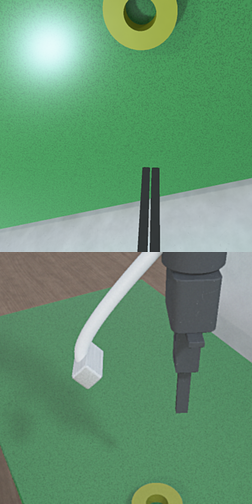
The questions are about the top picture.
**How much distance lies between pixel (52, 142) and pixel (72, 125), point to point? (Unit: cm) Format: JSON**
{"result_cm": 6}

**what depth is pixel (242, 225) at
(Unit: cm) Format: JSON**
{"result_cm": 49}

**Estimate the distance from the camera to pixel (175, 154). (Unit: cm) Format: JSON**
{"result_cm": 38}

**How far off is pixel (52, 142) from whoever took this picture? (Unit: cm) Format: JSON**
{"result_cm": 39}

**What is the Euclidean distance between pixel (235, 68) and pixel (20, 246)? (Unit: cm) Format: JSON**
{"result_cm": 91}

